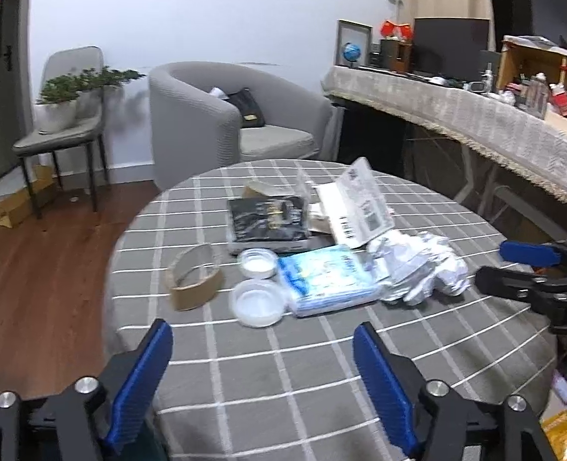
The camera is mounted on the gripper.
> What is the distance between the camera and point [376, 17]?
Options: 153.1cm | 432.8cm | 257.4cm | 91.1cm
153.1cm
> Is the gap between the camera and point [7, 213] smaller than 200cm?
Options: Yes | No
Yes
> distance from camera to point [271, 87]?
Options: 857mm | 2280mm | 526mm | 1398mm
1398mm
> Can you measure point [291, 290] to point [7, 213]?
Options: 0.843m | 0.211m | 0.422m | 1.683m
1.683m
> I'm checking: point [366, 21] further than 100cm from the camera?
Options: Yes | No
Yes
